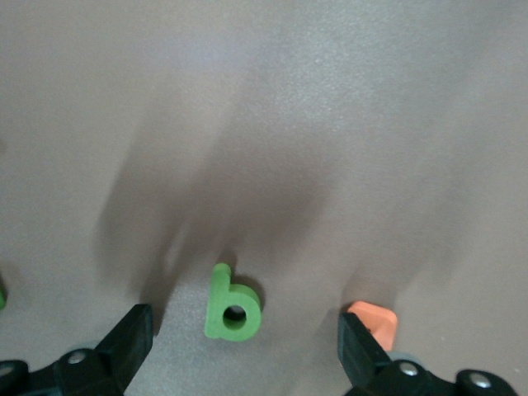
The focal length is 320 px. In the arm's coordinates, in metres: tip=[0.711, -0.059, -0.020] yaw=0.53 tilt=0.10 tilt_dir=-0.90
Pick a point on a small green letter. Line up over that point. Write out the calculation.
Small green letter: pixel (226, 294)
Going straight down, the gripper lands at: (246, 322)
Gap right in the picture ≈ -0.007 m
Gap up in the picture ≈ 0.026 m
Picture right, in the arm's axes = (cos(yaw), sin(yaw)) = (cos(0.53), sin(0.53)) = (0.863, 0.506)
Picture up, in the arm's axes = (-sin(yaw), cos(yaw)) = (-0.506, 0.863)
Move = gap right × picture right + gap up × picture up = -0.007 × (0.863, 0.506) + 0.026 × (-0.506, 0.863) = (-0.019, 0.019) m
Target = tip + move = (0.711, -0.059) + (-0.019, 0.019) = (0.692, -0.040) m
Distance to move = √((-0.019)² + 0.019²) = 0.027 m
Already lined up (within 0.02 m)? 0.027 ≥ 0.02, so no
